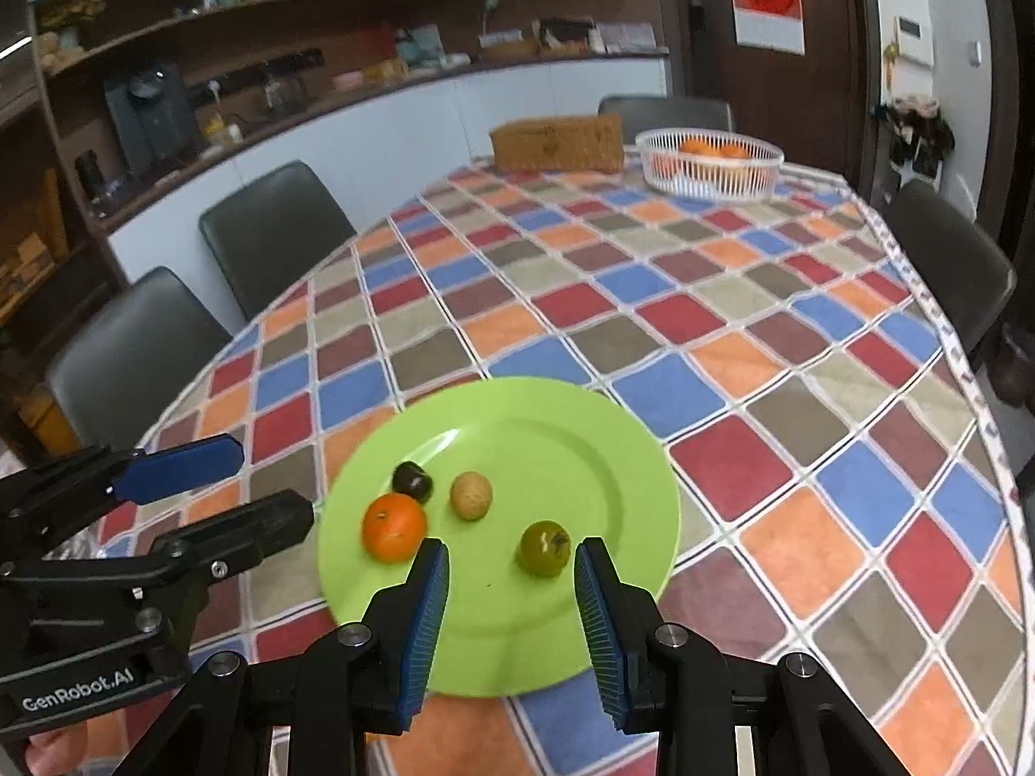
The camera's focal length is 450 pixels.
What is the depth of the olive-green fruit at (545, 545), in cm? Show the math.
Real span ≈ 3.1 cm
Opposite edges: (536, 577), (553, 522)
Span in the image = √((553 − 536)² + (577 − 522)²) = 58 px
Depth = focal length × real span / span in the image = 450 × 3.1 / 58 = 24.1 cm
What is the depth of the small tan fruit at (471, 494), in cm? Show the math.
Real span ≈ 3.0 cm
Opposite edges: (471, 471), (471, 521)
Span in the image = 521 − 471 = 50 px
Depth = focal length × real span / span in the image = 450 × 3.0 / 50 = 27.0 cm
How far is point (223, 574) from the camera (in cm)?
9.9
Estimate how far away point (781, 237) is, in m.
0.483
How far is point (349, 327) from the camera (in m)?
0.474
